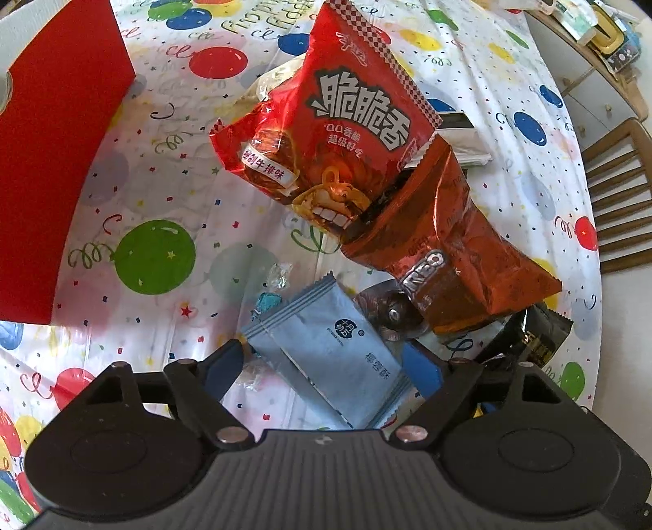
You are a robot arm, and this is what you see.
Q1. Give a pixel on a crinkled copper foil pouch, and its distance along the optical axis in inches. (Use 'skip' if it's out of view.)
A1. (448, 245), 4.7 inches

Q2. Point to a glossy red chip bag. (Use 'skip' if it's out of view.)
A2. (342, 135)

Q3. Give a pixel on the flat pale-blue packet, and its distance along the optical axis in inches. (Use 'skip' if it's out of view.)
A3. (330, 347), 5.8 inches

